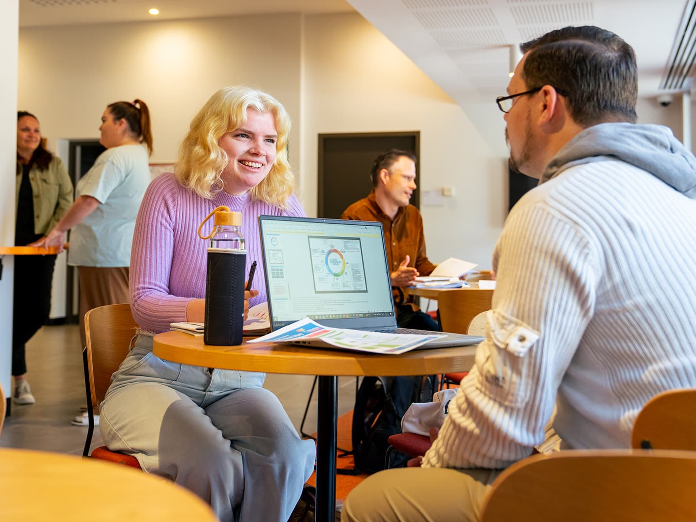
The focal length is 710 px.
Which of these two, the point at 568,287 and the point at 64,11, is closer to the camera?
the point at 568,287

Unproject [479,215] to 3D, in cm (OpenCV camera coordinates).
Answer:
(153, -53, 821)

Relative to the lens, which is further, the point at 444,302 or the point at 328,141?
the point at 328,141

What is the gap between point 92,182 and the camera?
4.10m

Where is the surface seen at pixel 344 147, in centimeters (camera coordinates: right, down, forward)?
(-4, -136, 849)

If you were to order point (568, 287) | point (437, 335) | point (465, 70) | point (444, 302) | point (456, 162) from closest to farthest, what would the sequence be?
1. point (568, 287)
2. point (437, 335)
3. point (444, 302)
4. point (465, 70)
5. point (456, 162)

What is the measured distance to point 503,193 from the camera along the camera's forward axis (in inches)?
321

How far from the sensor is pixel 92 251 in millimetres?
4107

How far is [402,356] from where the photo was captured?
130 cm

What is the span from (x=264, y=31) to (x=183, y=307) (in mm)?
7215

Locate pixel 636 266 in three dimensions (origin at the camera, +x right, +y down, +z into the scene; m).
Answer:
(0.42, 0.01, 1.01)

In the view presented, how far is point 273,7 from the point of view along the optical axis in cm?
822

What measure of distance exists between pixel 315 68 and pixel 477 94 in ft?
6.49

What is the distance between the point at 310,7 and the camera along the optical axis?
8235 millimetres

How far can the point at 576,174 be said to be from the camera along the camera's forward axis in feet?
3.55

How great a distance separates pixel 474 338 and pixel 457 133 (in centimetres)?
696

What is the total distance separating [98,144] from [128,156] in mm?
4905

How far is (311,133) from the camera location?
8.52 meters

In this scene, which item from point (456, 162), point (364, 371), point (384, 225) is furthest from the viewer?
point (456, 162)

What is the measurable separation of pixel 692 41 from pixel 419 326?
11.9ft

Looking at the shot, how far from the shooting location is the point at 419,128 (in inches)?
327

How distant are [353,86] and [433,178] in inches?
57.4

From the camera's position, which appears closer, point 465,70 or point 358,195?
point 465,70
